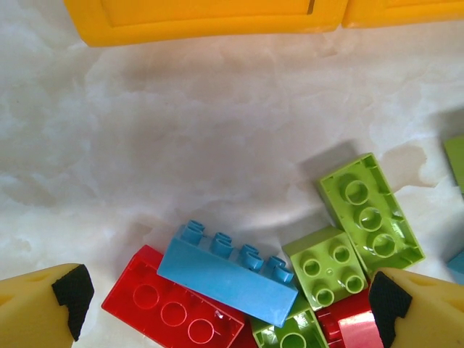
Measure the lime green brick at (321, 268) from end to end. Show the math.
Physical size ≈ 3.2 cm
Endpoints: (298, 279), (355, 254)
Size in pixels = √((355 − 298)² + (279 − 254)²) = 62 px
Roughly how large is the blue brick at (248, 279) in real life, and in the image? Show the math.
Physical size ≈ 6.3 cm
Endpoints: (169, 245), (294, 299)
Size in pixels = √((294 − 169)² + (299 − 245)²) = 136 px
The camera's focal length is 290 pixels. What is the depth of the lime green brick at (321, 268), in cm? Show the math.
Distance from the camera = focal length × physical size / size in pixels = 290 × 3.2 / 62 = 15.0 cm
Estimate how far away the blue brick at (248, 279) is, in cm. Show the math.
Distance from the camera = focal length × physical size / size in pixels = 290 × 6.3 / 136 = 13.4 cm
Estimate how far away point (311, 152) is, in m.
0.16
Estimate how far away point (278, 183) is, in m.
0.16
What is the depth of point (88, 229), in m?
0.16
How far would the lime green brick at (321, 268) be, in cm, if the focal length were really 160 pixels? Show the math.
Distance from the camera = focal length × physical size / size in pixels = 160 × 3.2 / 62 = 8.3 cm
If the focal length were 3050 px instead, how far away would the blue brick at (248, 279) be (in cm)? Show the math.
Distance from the camera = focal length × physical size / size in pixels = 3050 × 6.3 / 136 = 141.3 cm
